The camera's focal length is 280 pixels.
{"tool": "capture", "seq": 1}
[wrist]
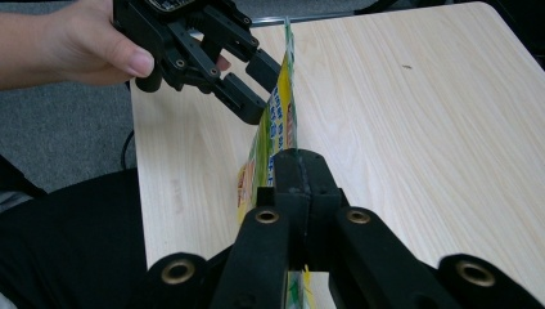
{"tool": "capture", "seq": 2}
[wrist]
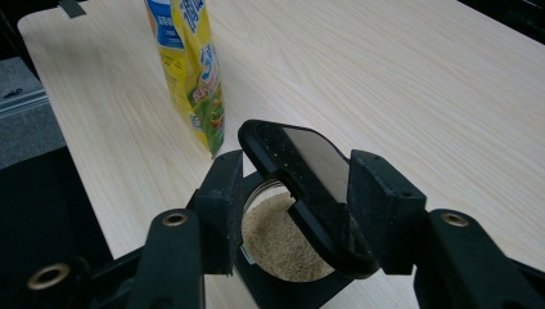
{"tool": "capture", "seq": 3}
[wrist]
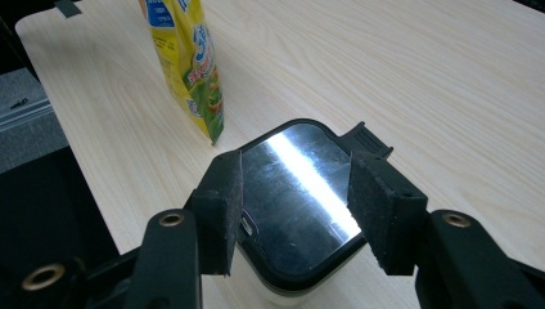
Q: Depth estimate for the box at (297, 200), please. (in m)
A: 0.200 m
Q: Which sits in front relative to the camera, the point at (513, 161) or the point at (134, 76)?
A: The point at (513, 161)
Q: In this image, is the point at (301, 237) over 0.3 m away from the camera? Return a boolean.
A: False
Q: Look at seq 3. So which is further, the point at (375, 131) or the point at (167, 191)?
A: The point at (375, 131)
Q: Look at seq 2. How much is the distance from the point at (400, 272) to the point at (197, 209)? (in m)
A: 0.058 m
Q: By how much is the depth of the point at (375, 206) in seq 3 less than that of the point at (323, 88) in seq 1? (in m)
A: 0.294 m
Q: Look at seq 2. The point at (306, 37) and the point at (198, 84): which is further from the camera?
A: The point at (306, 37)
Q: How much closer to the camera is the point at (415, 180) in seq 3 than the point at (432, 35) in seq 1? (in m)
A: 0.196 m
